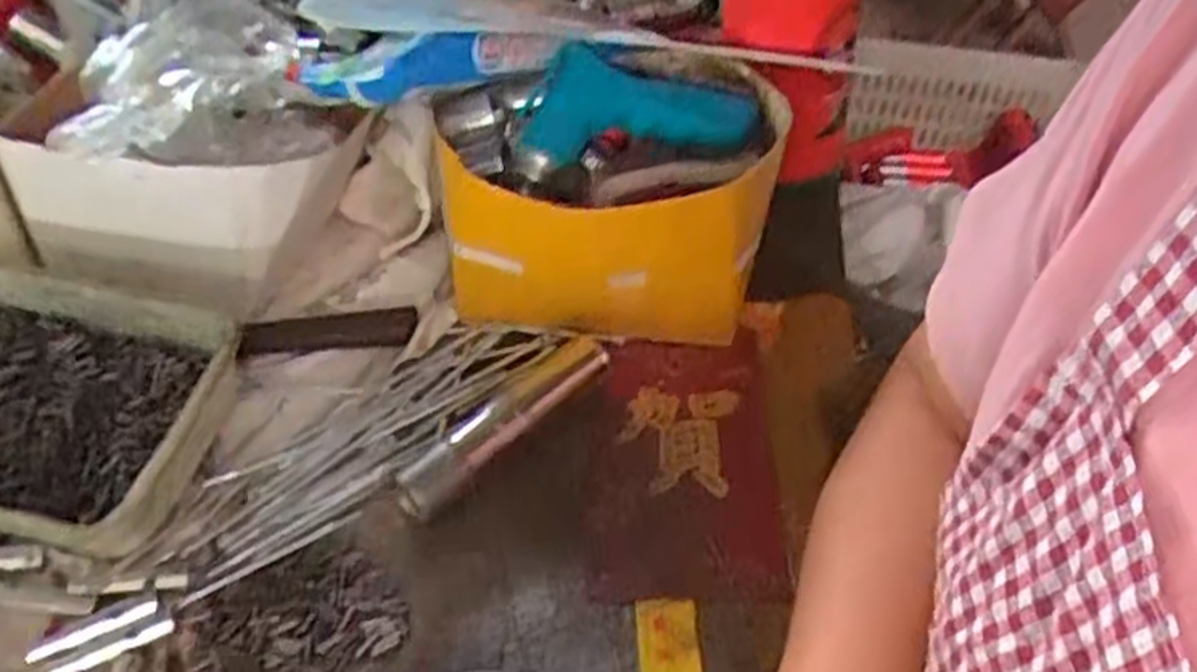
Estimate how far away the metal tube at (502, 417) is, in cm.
48.0
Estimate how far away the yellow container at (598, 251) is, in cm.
53.0
